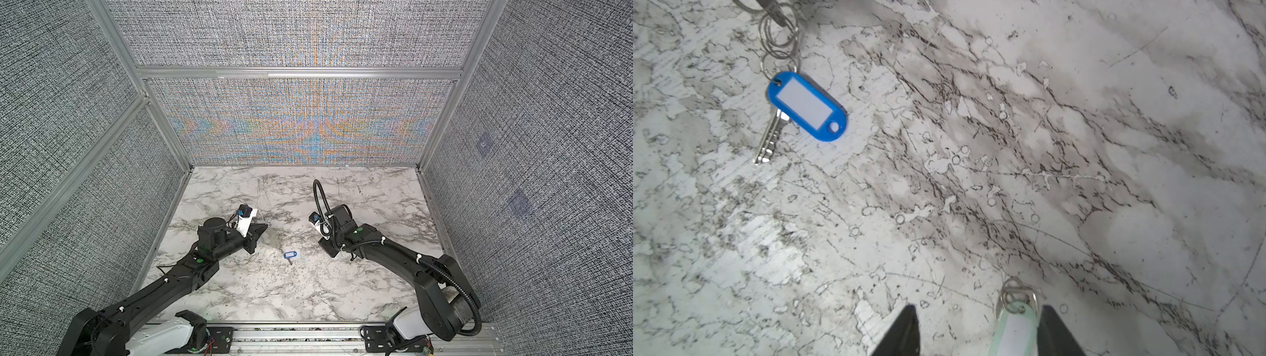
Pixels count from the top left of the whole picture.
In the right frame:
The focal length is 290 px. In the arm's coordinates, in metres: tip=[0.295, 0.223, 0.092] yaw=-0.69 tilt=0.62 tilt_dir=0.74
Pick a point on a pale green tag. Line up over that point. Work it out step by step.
Pale green tag: pixel (1011, 351)
Spot straight below the gripper: (963, 270)
Gap right in the picture ≈ 0.029 m
Gap up in the picture ≈ -0.043 m
Picture right, in the arm's axes = (cos(yaw), sin(yaw)) = (cos(-0.69), sin(-0.69)) = (0.771, -0.637)
Picture up, in the arm's axes = (-sin(yaw), cos(yaw)) = (0.637, 0.771)
Move = gap right × picture right + gap up × picture up = 0.029 × (0.771, -0.637) + (-0.043) × (0.637, 0.771) = (-0.005, -0.052) m
Target = tip + move = (0.295, 0.223) + (-0.005, -0.052) = (0.290, 0.171) m
Distance to move = √((-0.005)² + (-0.052)²) = 0.052 m
Lined up to begin with (within 0.02 m)? 0.052 ≥ 0.02, so no
